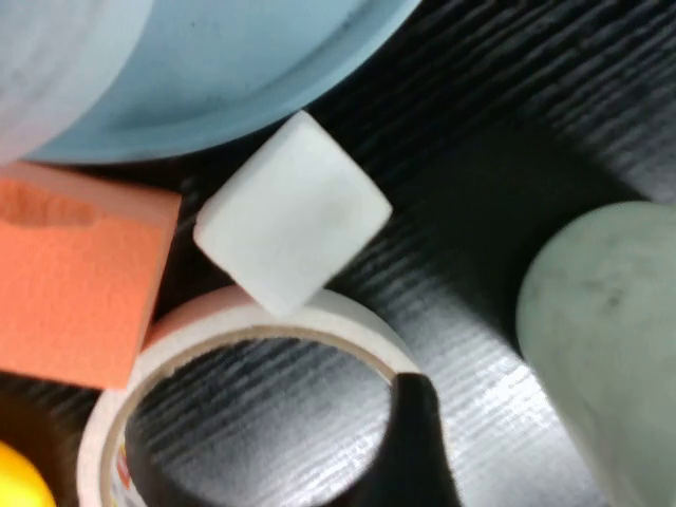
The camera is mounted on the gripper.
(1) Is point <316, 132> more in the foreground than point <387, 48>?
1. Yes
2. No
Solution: 1. Yes
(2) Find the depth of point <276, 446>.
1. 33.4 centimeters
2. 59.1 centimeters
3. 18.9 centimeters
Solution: 3. 18.9 centimeters
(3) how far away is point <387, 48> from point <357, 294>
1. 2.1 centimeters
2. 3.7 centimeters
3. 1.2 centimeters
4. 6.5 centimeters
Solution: 4. 6.5 centimeters
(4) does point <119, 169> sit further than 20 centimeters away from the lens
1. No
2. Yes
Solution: 1. No
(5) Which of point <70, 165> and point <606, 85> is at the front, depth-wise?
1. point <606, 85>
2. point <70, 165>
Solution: 2. point <70, 165>
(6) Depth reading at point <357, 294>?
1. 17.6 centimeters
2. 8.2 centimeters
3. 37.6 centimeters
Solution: 1. 17.6 centimeters
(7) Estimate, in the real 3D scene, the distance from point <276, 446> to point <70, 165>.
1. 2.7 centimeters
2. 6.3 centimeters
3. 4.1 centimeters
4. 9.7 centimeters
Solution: 4. 9.7 centimeters
